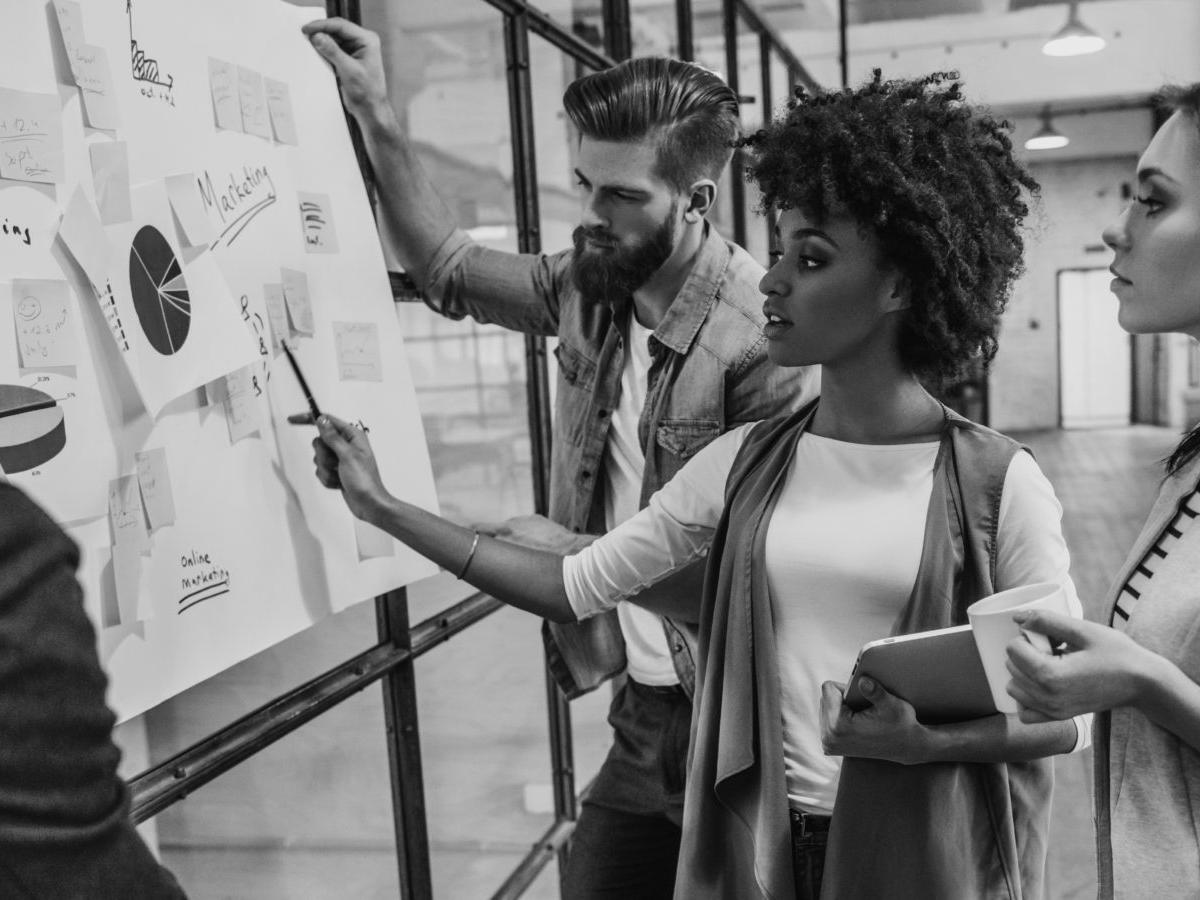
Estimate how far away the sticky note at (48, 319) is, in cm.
121.5
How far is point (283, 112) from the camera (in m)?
1.643
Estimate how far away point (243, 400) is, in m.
1.519
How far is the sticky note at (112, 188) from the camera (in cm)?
132.9
